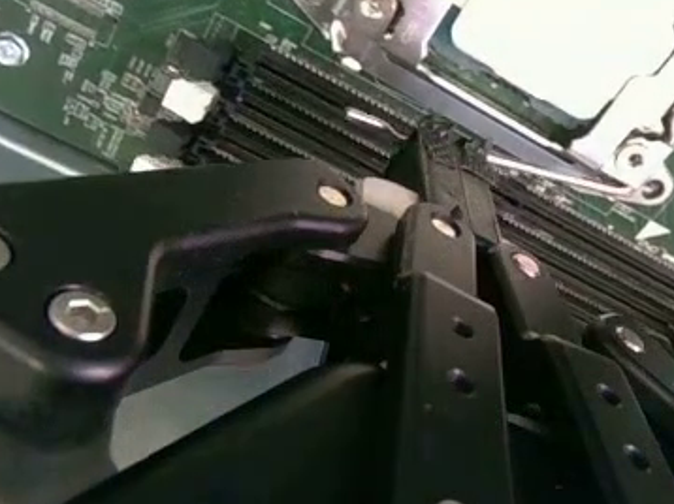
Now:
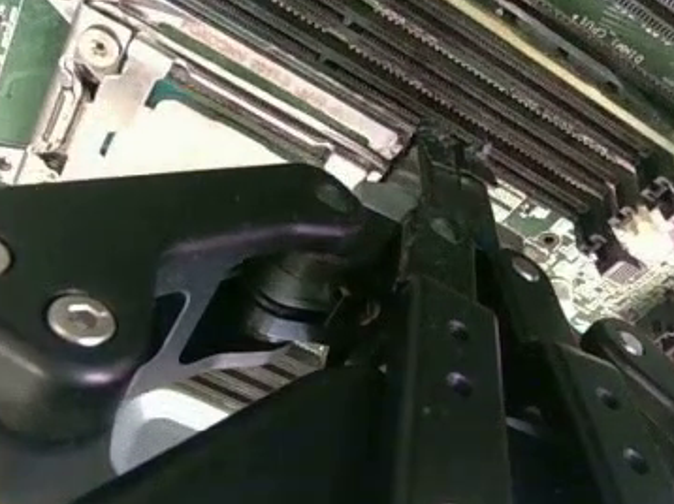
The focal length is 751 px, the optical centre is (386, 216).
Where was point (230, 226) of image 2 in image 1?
on the gripper
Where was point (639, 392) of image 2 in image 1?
on the gripper
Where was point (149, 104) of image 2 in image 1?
out of view
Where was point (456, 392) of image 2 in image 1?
on the gripper
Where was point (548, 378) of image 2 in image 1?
on the gripper
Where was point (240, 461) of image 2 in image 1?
on the gripper
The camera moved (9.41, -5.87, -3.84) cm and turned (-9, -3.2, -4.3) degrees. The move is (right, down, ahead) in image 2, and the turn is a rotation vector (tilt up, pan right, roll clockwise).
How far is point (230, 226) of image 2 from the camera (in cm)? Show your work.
Same point in image 1: it moves with the camera, so can't triangulate
Depth by eye: about 9.3 cm
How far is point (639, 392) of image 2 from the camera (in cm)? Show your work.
Same point in image 1: it moves with the camera, so can't triangulate
Depth by eye: about 10.7 cm
